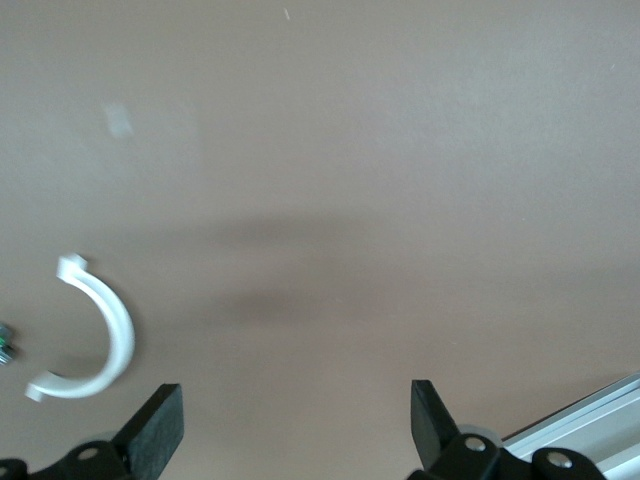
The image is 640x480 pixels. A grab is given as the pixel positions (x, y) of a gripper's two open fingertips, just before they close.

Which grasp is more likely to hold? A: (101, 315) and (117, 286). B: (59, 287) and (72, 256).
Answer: A

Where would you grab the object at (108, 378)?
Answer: [[101, 340], [146, 361]]

